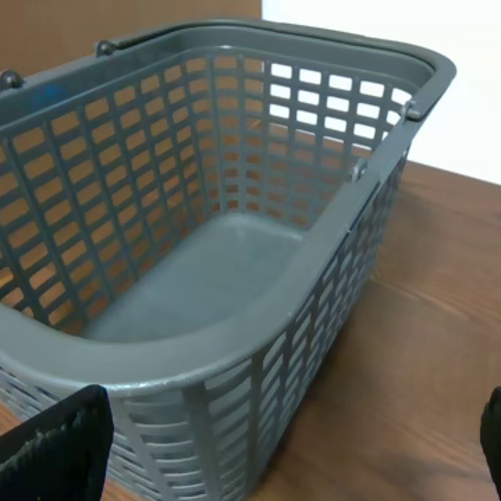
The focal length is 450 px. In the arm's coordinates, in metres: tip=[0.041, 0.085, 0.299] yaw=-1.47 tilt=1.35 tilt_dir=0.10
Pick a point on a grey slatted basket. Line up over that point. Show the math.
Grey slatted basket: pixel (404, 84)
Going straight down, the gripper lands: below the image
Error right in the image ~ 0.105 m
Error up in the image ~ 0.381 m
Image right, in the arm's axes = (cos(yaw), sin(yaw)) = (cos(-1.47), sin(-1.47)) = (0.101, -0.995)
Image up, in the arm's axes = (-sin(yaw), cos(yaw)) = (0.995, 0.101)
Move = error right * image right + error up * image up = 0.105 * (0.101, -0.995) + 0.381 * (0.995, 0.101) = (0.390, -0.066) m
Goal = tip + move = (0.041, 0.085) + (0.390, -0.066) = (0.431, 0.019) m
Distance to move = sqrt(0.390**2 + (-0.066)**2) = 0.396 m
Lined up before moving (within 0.02 m)? 0.396 >= 0.02, so no
